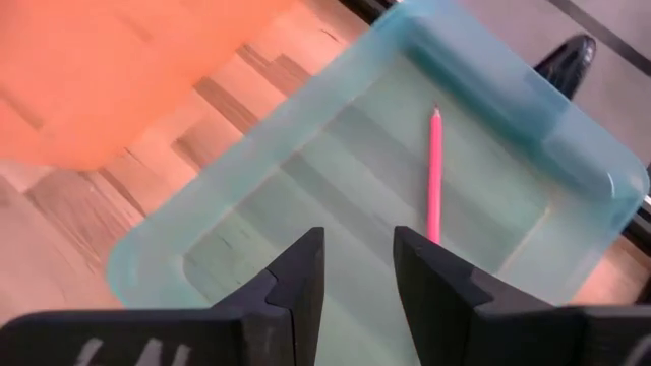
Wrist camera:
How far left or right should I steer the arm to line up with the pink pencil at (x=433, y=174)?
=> right: 7 cm
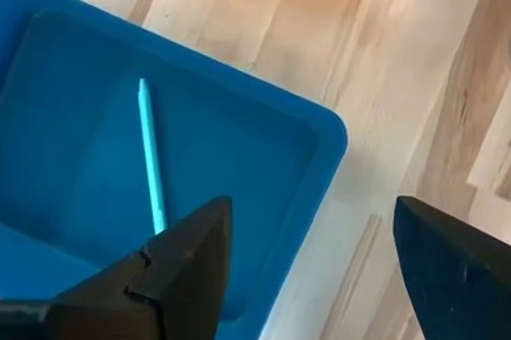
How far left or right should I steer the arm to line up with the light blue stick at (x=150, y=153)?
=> left: 11 cm
